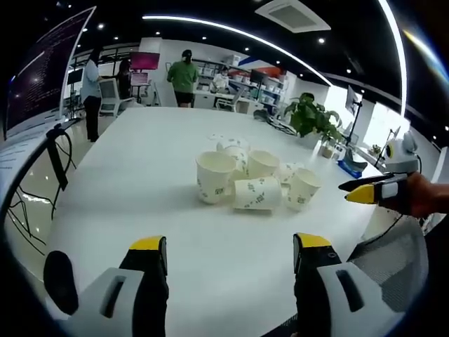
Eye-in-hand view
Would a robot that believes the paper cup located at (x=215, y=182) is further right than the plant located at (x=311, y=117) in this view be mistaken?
yes

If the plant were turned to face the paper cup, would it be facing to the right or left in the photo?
left

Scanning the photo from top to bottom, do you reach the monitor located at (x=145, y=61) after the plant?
no

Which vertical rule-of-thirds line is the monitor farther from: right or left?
right

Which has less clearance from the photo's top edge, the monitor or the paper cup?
the monitor

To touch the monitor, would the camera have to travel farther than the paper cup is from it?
yes

